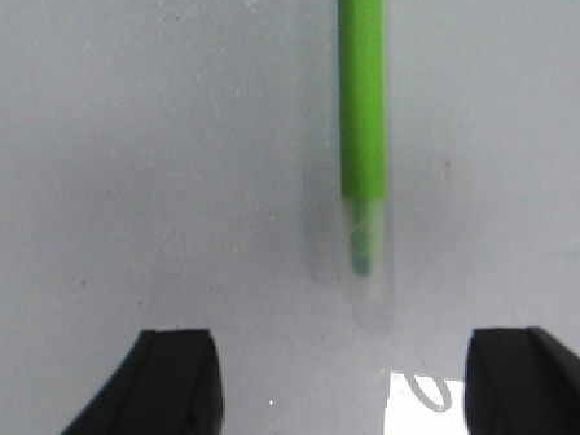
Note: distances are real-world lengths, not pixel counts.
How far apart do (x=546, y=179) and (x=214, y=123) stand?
0.404ft

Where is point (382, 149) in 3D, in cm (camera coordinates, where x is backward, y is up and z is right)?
(-22.8, 2.5, 3.3)

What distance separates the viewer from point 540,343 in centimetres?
10.1

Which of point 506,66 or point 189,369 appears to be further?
point 506,66

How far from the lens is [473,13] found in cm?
23.2

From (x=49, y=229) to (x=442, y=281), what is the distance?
143mm

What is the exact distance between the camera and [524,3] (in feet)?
0.756

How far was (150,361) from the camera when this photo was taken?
10.1 centimetres

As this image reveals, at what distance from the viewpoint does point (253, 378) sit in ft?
0.757

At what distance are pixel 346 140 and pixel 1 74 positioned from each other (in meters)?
0.128

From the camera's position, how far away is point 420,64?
9.12 inches

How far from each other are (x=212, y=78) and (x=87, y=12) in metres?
0.052

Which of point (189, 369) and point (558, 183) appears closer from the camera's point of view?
point (189, 369)

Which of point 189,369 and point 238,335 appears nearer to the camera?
point 189,369

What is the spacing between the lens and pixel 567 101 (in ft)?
0.748

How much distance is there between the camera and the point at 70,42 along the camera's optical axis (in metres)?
0.240

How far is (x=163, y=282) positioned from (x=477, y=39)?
145mm

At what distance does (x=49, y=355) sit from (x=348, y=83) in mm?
145

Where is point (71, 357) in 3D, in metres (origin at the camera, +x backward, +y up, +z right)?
(-0.235, -0.050, -0.078)

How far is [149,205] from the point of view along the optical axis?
0.773ft

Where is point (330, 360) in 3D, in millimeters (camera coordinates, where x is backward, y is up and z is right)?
(-229, -51, 15)
